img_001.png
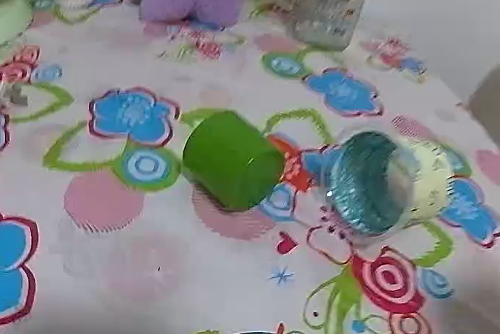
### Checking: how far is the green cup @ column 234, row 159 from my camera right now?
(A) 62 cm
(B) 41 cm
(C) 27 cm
(C) 27 cm

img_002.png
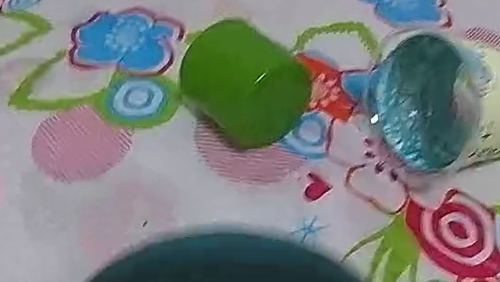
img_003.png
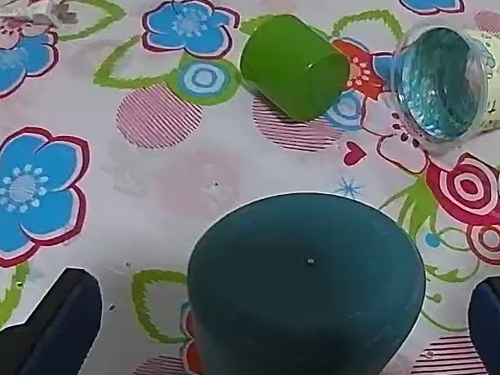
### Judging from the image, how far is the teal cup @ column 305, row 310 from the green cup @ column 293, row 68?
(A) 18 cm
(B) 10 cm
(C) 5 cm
(A) 18 cm

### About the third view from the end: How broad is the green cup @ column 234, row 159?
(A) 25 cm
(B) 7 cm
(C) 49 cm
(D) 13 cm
(B) 7 cm

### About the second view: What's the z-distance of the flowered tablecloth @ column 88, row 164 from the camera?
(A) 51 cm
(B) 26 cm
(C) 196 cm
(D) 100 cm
(B) 26 cm

